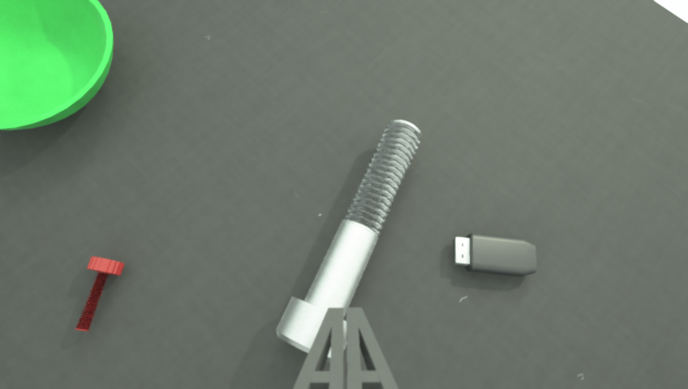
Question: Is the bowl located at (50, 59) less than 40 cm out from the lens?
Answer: yes

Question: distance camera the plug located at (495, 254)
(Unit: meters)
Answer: 0.197 m

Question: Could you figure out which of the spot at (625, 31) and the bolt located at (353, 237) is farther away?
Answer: the spot at (625, 31)

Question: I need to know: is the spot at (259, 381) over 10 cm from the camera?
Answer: yes

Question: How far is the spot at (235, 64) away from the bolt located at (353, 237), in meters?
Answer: 0.132 m

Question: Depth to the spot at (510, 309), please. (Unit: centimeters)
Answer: 20.0 cm

